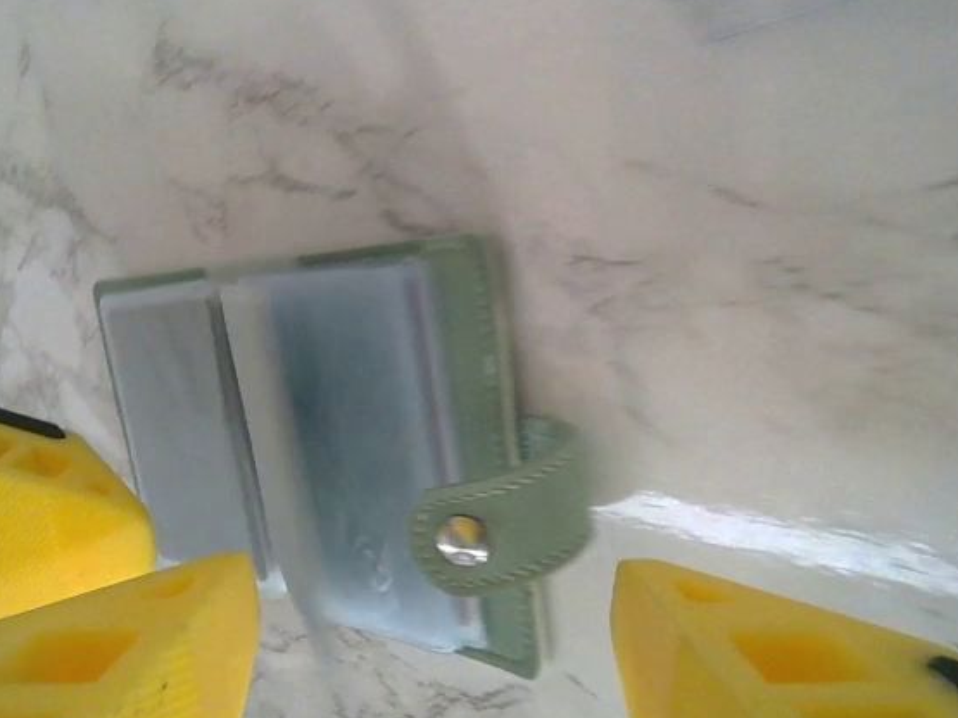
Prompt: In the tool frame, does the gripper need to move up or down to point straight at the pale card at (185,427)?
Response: down

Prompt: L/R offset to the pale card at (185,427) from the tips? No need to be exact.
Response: 76 mm left

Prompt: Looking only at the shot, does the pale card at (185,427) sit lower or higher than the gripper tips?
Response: higher

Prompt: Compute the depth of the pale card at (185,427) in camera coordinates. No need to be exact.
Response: ~206 mm

